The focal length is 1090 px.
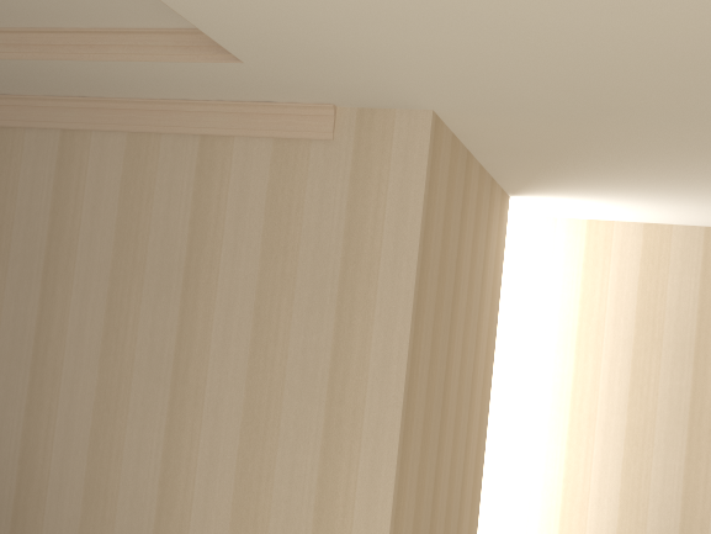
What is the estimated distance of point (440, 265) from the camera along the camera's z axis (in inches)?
169

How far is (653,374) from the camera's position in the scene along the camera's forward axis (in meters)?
6.08

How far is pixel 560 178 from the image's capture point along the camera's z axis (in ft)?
16.6

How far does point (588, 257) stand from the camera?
624 cm

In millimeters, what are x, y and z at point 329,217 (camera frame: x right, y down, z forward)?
(-96, -181, 4026)

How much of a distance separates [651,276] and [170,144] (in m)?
3.07

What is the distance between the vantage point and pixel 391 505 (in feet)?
12.6

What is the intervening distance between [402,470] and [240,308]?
2.76ft

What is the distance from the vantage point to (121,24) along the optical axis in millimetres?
3602

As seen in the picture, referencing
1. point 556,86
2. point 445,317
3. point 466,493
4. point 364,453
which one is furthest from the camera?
point 466,493

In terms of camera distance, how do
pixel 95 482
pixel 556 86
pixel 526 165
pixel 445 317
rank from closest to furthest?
1. pixel 556 86
2. pixel 95 482
3. pixel 445 317
4. pixel 526 165

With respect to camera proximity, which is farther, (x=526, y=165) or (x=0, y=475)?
(x=526, y=165)

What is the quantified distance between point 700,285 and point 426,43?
3.44 metres

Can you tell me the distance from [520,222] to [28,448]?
10.6ft

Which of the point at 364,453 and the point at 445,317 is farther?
the point at 445,317

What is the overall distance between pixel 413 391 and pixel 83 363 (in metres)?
1.31

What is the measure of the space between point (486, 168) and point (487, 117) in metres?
1.02

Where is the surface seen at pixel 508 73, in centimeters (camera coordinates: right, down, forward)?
(47, -59, 338)

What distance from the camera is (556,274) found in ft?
20.6

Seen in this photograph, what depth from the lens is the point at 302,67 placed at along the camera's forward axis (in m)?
3.54

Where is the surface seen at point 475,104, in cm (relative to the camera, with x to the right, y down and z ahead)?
(41, -56, 381)

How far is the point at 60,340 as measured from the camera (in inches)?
169
